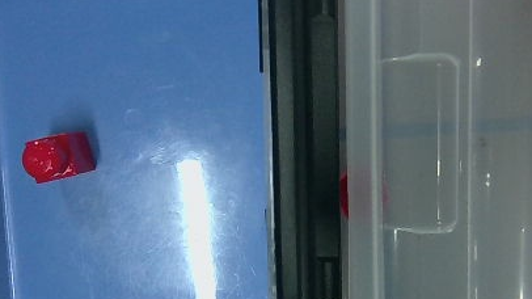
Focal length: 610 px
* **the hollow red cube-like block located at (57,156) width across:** 3.0 cm
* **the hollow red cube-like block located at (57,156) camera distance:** 42.2 cm
